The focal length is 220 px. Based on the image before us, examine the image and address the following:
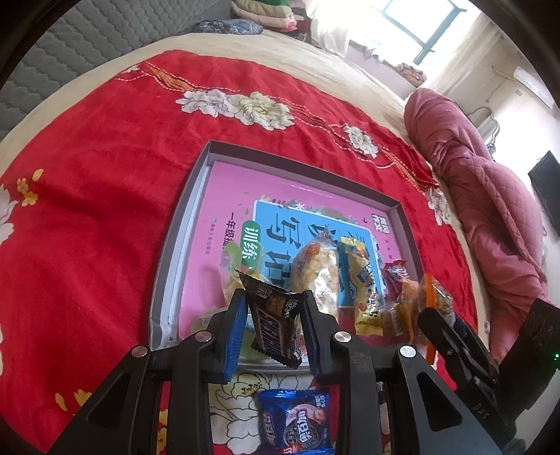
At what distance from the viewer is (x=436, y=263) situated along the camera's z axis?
0.317m

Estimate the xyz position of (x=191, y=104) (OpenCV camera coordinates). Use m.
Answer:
(-0.137, -0.222, 0.284)

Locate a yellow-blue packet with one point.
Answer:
[359,276]

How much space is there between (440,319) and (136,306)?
9.21 inches

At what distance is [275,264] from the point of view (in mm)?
209

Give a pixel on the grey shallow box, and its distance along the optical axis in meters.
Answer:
(171, 252), 0.160 meters

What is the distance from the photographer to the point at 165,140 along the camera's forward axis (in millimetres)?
225

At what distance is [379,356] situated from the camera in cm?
6.8

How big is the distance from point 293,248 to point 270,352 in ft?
0.393

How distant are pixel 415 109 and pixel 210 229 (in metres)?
0.807

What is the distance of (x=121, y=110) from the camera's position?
22.3 cm

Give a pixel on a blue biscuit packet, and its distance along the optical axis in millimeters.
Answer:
(297, 423), 126 millimeters

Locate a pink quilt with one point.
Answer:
(490, 210)

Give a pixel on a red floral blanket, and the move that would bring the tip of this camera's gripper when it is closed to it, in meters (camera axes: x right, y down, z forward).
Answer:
[105,210], offset (-0.166, -0.064, 0.031)

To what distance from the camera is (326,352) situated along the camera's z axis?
2.88 inches

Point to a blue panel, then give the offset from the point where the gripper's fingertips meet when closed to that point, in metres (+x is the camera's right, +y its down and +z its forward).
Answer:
(315, 222), offset (0.047, -0.056, 0.124)

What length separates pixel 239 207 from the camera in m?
0.227

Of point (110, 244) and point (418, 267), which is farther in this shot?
point (418, 267)

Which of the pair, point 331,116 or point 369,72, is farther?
point 369,72

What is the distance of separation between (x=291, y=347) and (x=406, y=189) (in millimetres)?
404

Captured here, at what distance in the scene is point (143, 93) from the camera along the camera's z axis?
25.5cm

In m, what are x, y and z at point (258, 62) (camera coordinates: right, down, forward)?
(-0.052, -0.538, 0.489)
